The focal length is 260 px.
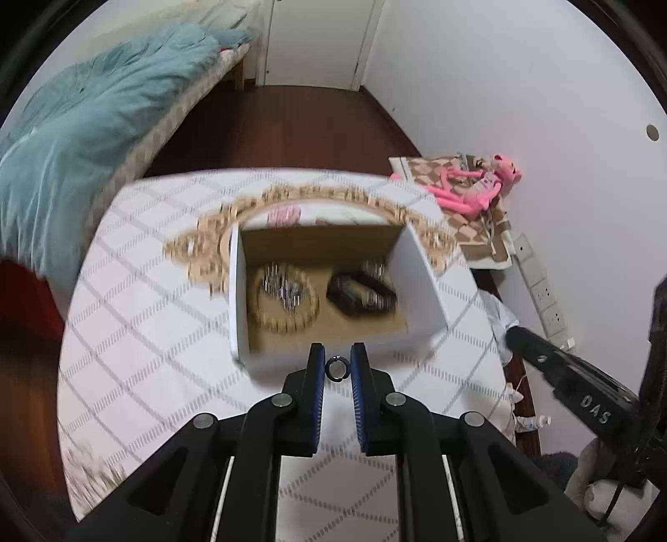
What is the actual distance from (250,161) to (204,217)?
94.6 centimetres

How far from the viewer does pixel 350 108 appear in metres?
1.635

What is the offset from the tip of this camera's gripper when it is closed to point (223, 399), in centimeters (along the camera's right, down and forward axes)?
(-10.5, 7.4, 7.6)

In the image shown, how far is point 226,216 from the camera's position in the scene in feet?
1.031

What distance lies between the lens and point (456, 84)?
0.826 meters

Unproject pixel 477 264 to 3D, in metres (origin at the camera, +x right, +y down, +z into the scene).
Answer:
(0.450, -0.060, 0.725)

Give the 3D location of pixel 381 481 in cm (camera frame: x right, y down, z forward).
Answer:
(4.4, 19.2, 19.1)

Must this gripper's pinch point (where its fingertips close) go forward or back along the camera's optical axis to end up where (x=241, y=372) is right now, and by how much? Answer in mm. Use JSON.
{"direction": "forward", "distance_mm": 93}

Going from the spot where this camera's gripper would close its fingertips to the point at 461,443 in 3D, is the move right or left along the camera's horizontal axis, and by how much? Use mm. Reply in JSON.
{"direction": "right", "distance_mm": 36}

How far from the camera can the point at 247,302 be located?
25.5 centimetres

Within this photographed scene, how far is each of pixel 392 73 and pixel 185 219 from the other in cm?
186.5

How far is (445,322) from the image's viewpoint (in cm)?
21.3

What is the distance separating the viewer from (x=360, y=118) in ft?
5.089

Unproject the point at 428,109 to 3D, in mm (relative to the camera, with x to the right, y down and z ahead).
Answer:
(503, -948, 1090)

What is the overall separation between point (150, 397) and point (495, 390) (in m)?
0.394

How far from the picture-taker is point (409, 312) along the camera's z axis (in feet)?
0.896

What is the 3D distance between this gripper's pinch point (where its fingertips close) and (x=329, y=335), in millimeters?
130

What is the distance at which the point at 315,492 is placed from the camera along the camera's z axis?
0.580 ft

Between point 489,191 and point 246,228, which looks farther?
point 489,191

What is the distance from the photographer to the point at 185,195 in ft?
1.053

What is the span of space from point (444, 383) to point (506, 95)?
1.015m

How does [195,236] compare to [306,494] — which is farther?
[195,236]

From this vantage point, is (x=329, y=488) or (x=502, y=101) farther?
(x=502, y=101)

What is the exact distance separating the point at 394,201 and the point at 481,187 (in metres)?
0.559

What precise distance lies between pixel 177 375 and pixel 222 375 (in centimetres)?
4.9

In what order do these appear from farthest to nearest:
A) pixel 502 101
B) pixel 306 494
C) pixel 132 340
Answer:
pixel 502 101
pixel 132 340
pixel 306 494

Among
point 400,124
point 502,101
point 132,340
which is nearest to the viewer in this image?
point 132,340
